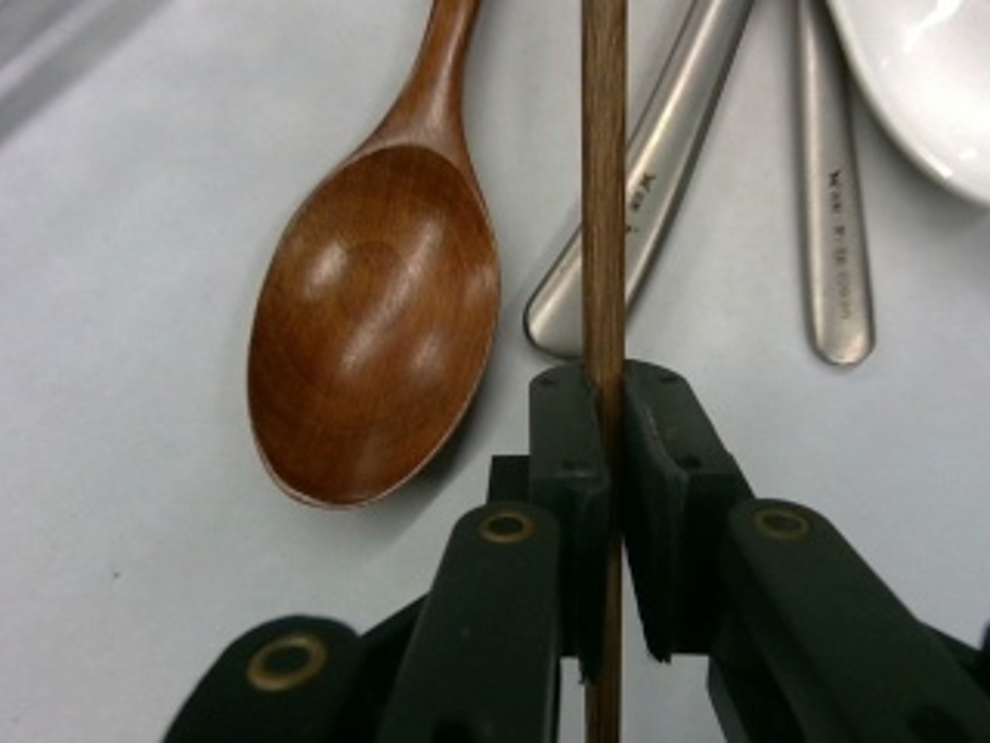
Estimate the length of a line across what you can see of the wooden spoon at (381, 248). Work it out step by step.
Actual span ≈ 3.8 cm
Edges: (289, 225), (496, 277)
Span in pixels = √((496 − 289)² + (277 − 225)²) = 213 px
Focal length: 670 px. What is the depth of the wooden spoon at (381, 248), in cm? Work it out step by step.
Depth = focal length × actual span ÷ span in pixels = 670 × 3.8 ÷ 213 = 12.0 cm
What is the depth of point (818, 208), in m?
0.14
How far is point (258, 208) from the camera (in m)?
0.13
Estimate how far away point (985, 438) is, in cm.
13.4
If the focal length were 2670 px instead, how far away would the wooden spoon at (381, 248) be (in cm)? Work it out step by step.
Depth = focal length × actual span ÷ span in pixels = 2670 × 3.8 ÷ 213 = 47.6 cm
